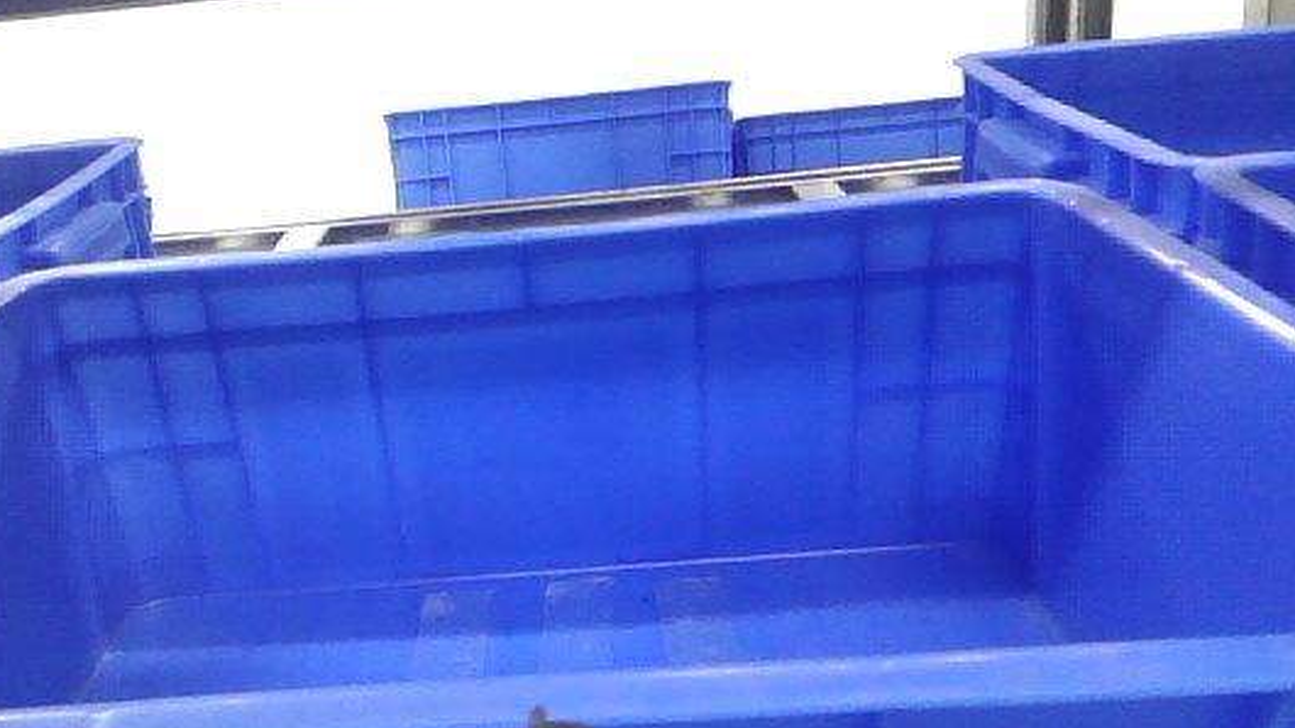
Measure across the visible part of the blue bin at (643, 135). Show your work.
Actual size: about 40.4 cm
Edge pixels: (393, 162), (731, 128)
Size in pixels = sqrt((731 - 393)^2 + (162 - 128)^2) = 340 px
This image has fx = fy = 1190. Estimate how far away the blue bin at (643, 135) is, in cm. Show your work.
Distance from the camera = focal length * actual size / size in pixels = 1190 * 40.4 / 340 = 141.4 cm
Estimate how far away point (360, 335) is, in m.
0.497
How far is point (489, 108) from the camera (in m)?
1.418
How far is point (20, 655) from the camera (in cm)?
45.3
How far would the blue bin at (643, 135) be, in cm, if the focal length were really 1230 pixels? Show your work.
Distance from the camera = focal length * actual size / size in pixels = 1230 * 40.4 / 340 = 146.2 cm
